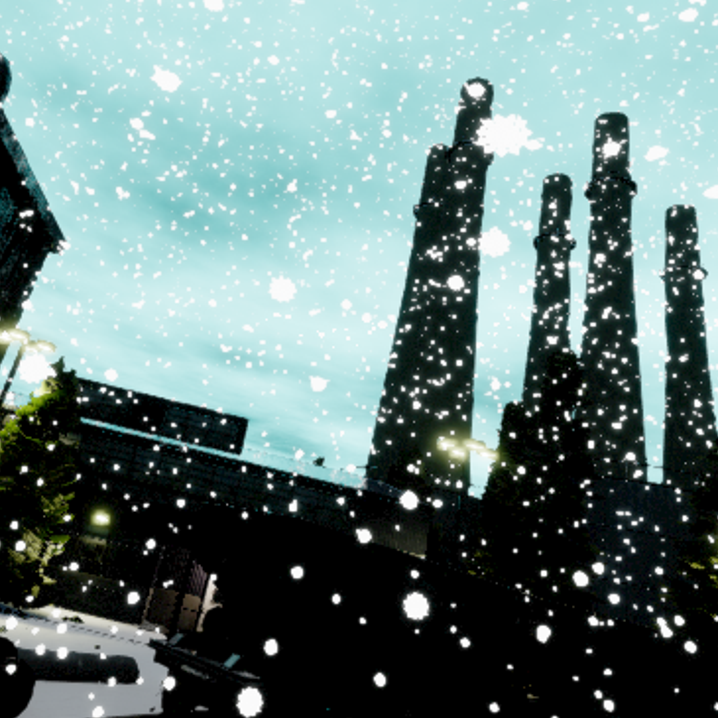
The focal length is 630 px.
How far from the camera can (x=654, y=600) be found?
4125 cm

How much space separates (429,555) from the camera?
4774 cm

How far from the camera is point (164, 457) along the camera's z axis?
98.6 feet

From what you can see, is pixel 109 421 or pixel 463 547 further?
pixel 463 547

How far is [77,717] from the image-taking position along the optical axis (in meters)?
12.9

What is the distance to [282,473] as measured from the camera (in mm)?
30820

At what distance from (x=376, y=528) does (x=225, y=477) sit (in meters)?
7.58

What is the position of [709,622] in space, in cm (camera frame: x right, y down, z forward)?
(1712, 1280, 3546)

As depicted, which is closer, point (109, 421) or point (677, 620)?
point (677, 620)

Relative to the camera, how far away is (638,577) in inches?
1645

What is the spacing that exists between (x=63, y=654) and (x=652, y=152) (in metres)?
9.52

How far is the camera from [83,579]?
27.8 m

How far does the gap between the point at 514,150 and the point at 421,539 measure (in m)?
31.1

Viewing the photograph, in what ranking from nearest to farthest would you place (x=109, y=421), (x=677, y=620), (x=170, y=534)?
1. (x=677, y=620)
2. (x=170, y=534)
3. (x=109, y=421)

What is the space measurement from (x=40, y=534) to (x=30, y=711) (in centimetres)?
1281

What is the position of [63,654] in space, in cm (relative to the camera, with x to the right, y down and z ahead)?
(-399, 389, 852)

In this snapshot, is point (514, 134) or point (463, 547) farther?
point (463, 547)

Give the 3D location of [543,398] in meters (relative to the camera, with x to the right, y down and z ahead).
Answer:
(11.05, 2.11, 40.80)

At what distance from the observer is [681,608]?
37435 millimetres

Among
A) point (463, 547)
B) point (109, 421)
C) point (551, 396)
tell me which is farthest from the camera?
point (463, 547)

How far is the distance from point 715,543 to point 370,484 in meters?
18.1

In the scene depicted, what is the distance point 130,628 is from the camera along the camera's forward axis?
26.8 meters

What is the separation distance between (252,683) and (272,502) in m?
18.8
